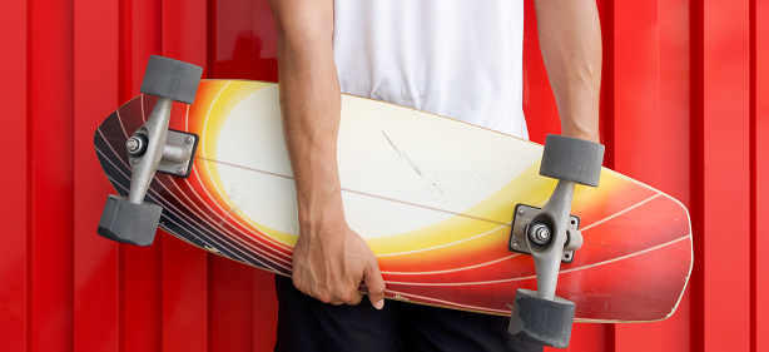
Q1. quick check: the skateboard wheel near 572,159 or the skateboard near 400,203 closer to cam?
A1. The skateboard wheel.

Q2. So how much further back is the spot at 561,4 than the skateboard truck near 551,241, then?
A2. ~21.5 cm.

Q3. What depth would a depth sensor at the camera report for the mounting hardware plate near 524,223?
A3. ~93.9 cm.

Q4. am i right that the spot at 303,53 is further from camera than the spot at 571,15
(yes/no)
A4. No.

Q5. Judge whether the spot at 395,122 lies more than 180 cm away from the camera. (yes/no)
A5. No.

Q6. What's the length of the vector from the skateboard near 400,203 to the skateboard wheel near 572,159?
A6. ~26.8 cm.

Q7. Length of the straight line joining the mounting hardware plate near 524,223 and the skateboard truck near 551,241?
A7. ~10.6 cm.

